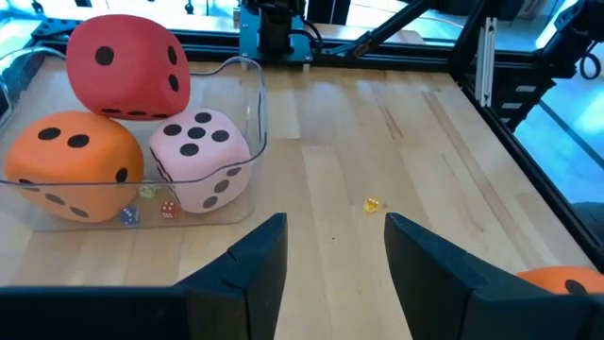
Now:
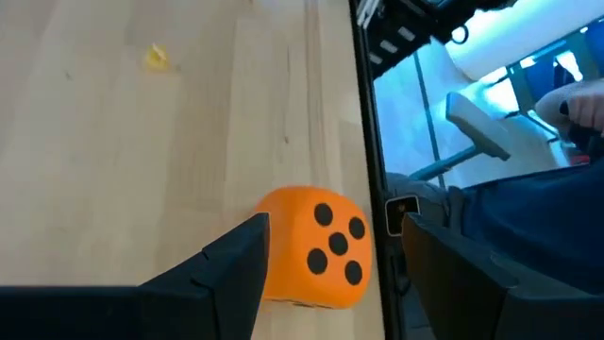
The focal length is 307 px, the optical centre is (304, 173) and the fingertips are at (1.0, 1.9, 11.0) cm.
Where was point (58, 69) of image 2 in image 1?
[328, 236]
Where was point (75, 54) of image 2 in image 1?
[331, 222]
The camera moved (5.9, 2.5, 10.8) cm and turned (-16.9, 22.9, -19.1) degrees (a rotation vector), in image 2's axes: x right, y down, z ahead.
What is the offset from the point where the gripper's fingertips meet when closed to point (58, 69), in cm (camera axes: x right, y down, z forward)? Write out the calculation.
Same point in image 1: (328, 236)
Lens distortion: small
Corrected for the turn = (328, 236) rotated by (16.9, -22.9, 19.1) degrees = (196, 129)
Disparity in x = 196 - 58 = 138 px
Pixels from centre = 196 - 304 = -108 px
Depth = (focal length × move right - pixels from centre × move ahead) / disparity = (307 × 5.9 - (-108) × 10.8) / 138 = (1811.3 - (-1166.4)) / 138 = 2977.7 / 138 = 21.6 cm
Right of the camera ≈ -17.6 cm
Down from the camera ≈ -7.4 cm
Offset = (right, down, depth) - fingertips = (-17.6, -7.4, 21.6) - (1.0, 1.9, 11.0) = (-18.6, -9.3, 10.6) cm
Between the fingers? no
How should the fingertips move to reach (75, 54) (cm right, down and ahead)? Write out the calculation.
Same point in image 1: (331, 222)
Lens distortion: small
Corrected for the turn = (331, 222) rotated by (16.9, -22.9, 19.1) degrees = (204, 116)
Disparity in x = 204 - 75 = 129 px
Pixels from centre = 204 - 304 = -100 px
Depth = (focal length × move right - pixels from centre × move ahead) / disparity = (307 × 5.9 - (-100) × 10.8) / 129 = (1811.3 - (-1080)) / 129 = 2891.3 / 129 = 22.4 cm
Right of the camera ≈ -17.0 cm
Down from the camera ≈ -8.8 cm
Offset = (right, down, depth) - fingertips = (-17.0, -8.8, 22.4) - (1.0, 1.9, 11.0) = (-18.0, -10.7, 11.4) cm
Between the fingers? no
